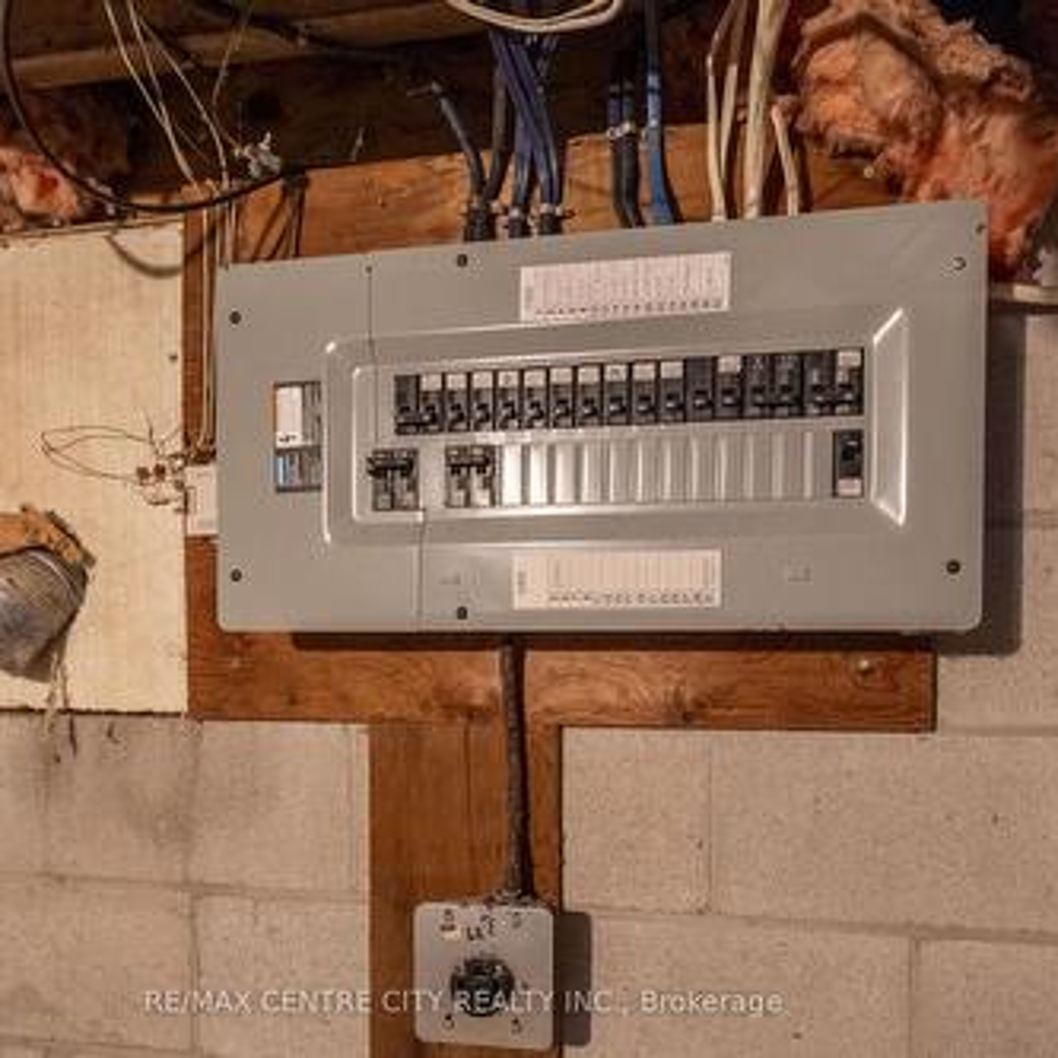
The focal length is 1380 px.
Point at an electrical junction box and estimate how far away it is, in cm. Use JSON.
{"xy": [611, 433], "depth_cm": 127.7}
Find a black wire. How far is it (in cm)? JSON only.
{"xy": [516, 773], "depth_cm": 137.1}
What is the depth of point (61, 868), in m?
1.526
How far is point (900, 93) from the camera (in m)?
1.232
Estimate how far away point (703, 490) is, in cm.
125.4
